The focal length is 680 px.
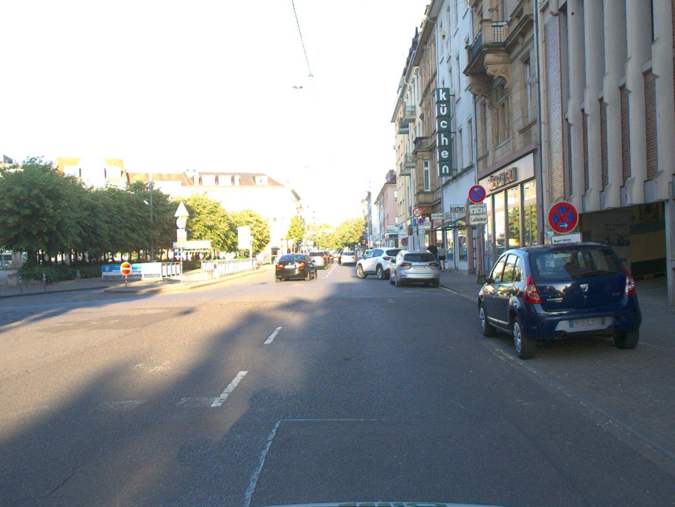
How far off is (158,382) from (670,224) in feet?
34.9

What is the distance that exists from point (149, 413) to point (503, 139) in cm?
2369

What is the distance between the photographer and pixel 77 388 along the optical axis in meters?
8.17

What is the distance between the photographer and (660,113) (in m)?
13.7

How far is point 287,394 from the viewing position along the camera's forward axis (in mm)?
7310

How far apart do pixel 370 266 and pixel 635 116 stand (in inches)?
932

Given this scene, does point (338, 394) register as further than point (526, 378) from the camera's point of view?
No

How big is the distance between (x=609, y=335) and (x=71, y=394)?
23.7ft

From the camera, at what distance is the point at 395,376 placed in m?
8.38

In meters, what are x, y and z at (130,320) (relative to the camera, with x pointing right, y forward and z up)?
(-5.05, 16.80, -1.56)

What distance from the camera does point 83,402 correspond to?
7392 millimetres

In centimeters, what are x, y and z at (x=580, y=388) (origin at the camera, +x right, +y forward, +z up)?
(272, 755, -144)

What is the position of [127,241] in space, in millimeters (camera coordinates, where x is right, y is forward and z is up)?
(-18393, 60161, 1017)

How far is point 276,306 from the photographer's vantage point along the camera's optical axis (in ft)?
63.3

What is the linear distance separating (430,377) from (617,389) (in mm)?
2124

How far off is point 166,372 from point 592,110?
43.3 feet

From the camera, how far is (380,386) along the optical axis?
7824 millimetres

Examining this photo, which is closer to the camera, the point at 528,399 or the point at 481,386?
the point at 528,399

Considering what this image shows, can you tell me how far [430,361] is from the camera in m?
9.42

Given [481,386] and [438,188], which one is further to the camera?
[438,188]

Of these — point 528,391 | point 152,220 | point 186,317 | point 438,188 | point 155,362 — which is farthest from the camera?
point 152,220

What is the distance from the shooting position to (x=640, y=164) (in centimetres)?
1486

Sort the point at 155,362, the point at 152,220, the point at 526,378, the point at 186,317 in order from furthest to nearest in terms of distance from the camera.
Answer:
the point at 152,220 → the point at 186,317 → the point at 155,362 → the point at 526,378
